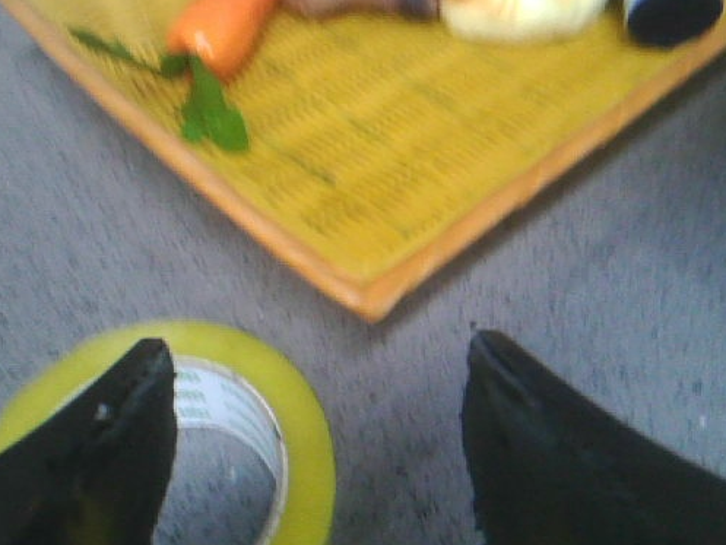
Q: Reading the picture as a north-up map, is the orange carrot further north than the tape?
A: Yes.
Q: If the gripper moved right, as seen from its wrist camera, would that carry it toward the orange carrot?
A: No.
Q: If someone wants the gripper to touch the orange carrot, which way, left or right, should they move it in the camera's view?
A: Left.
